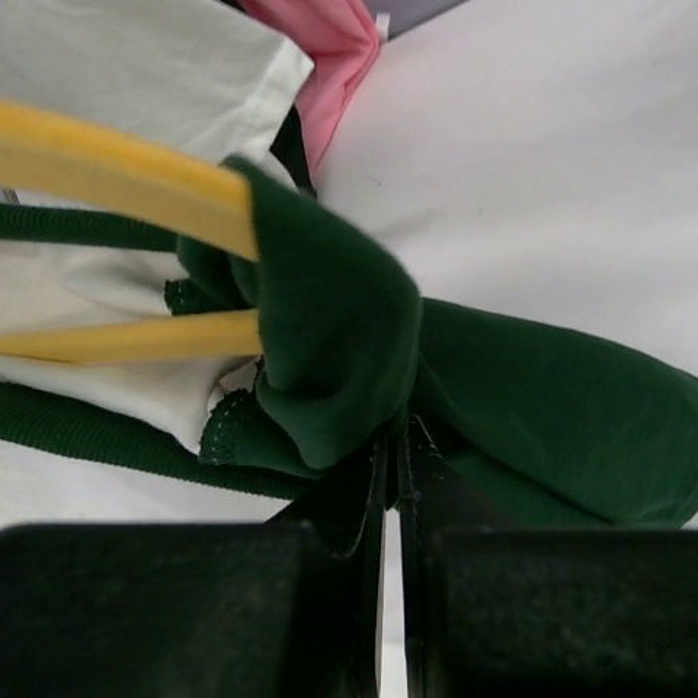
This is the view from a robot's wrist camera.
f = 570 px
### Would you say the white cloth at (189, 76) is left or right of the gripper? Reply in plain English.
The white cloth at (189, 76) lies to the gripper's left.

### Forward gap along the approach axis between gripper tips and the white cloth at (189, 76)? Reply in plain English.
Only counting the approach direction, the white cloth at (189, 76) is forward of the fingertip plane by 231 millimeters.

